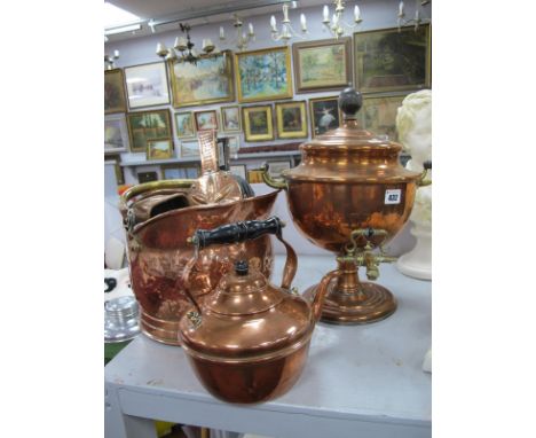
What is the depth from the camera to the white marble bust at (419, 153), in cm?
103.0
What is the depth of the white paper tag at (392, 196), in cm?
74.9
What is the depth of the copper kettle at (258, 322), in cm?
56.6
